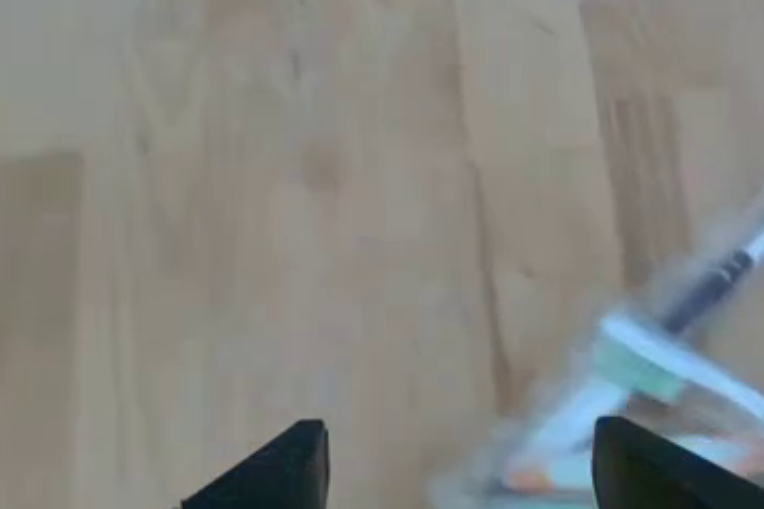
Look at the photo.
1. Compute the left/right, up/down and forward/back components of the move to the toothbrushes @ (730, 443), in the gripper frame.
Right 9.0 centimetres, then down 4.9 centimetres, then forward 8.4 centimetres
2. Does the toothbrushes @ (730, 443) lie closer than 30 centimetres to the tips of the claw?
Yes
